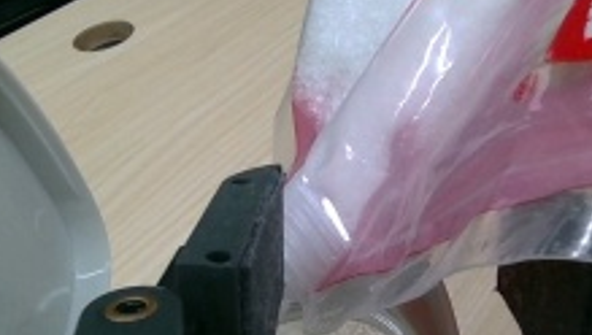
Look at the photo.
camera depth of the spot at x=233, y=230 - 0.090 m
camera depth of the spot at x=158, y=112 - 0.402 m
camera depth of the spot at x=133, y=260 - 0.304 m
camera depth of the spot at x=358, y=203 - 0.117 m
